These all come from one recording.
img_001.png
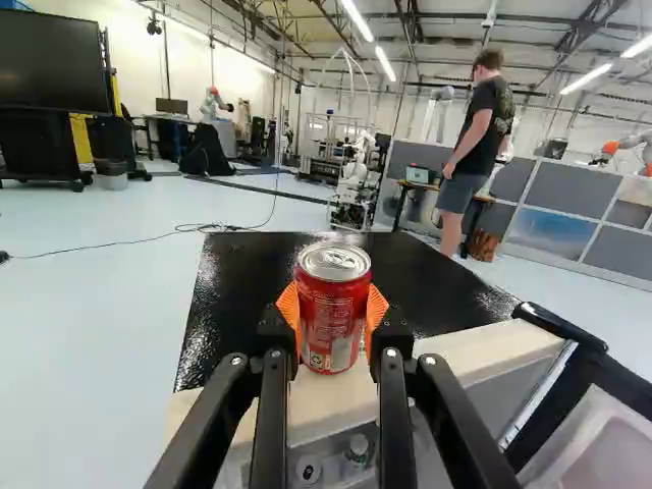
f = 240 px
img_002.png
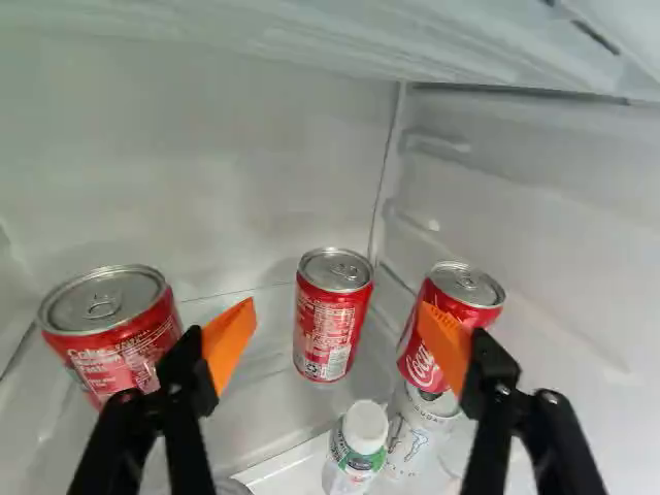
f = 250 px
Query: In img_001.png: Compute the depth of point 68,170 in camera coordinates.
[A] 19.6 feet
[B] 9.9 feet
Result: B
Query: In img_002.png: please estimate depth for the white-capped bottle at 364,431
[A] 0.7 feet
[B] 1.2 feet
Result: A
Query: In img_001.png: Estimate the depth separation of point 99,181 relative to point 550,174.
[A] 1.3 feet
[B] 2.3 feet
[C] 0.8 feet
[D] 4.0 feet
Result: B
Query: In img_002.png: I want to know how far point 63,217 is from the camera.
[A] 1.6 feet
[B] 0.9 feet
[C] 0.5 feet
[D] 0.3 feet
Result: B
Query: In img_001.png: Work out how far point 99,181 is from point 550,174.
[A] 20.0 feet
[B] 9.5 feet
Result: A
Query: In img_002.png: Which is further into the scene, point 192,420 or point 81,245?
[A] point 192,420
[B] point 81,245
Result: B
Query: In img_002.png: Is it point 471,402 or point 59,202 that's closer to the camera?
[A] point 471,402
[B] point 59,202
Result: A
